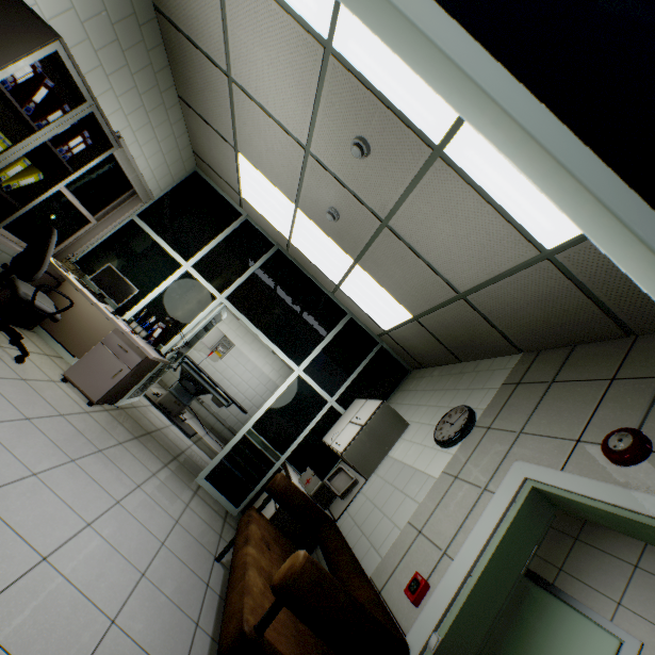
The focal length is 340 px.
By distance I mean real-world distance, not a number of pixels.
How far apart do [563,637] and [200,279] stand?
21.8 ft

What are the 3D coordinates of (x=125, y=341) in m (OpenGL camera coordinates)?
(-2.43, -0.17, -4.10)

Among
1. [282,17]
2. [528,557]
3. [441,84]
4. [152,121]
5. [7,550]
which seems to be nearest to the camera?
[441,84]

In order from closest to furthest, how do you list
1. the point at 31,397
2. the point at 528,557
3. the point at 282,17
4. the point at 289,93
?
the point at 528,557 → the point at 282,17 → the point at 289,93 → the point at 31,397

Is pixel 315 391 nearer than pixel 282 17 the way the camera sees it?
No

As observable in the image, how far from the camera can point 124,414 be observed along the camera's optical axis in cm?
458

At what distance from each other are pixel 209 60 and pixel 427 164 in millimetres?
2432

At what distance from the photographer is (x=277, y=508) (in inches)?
142

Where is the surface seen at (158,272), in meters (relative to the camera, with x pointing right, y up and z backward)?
(-2.51, 0.82, -5.06)

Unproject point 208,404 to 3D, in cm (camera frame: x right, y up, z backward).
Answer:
(-286, -184, -821)

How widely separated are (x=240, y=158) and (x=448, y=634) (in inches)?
188

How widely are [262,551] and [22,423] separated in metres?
2.12

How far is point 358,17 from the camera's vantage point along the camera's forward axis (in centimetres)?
62

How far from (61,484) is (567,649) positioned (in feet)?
18.7

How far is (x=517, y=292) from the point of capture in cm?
271

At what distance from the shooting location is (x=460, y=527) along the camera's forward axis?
225cm

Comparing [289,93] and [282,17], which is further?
[289,93]

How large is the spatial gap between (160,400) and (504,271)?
236 inches

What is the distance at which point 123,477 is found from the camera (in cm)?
319

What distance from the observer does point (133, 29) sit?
3.21 m

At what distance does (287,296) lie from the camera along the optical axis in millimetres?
5371

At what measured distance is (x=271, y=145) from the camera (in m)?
3.55

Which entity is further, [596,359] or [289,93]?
[289,93]
